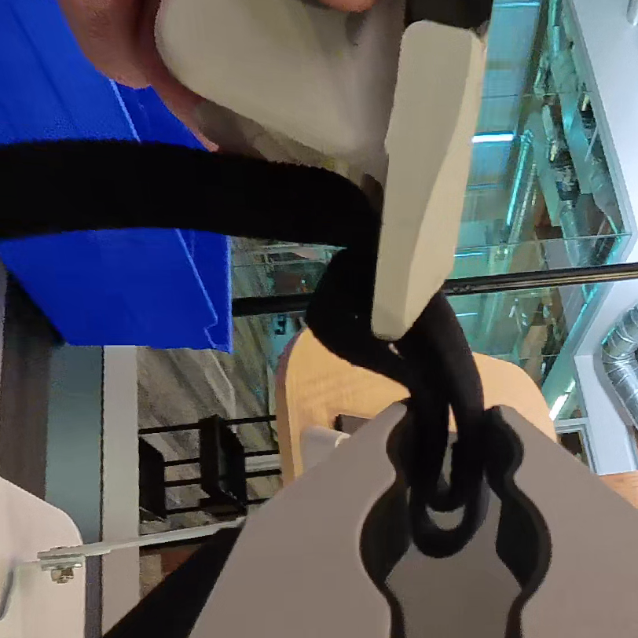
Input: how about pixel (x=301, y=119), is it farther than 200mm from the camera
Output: No
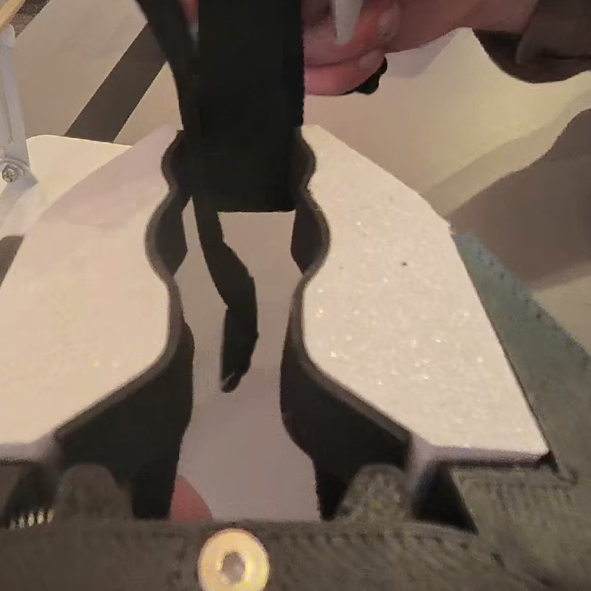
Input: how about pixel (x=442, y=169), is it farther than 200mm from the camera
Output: Yes
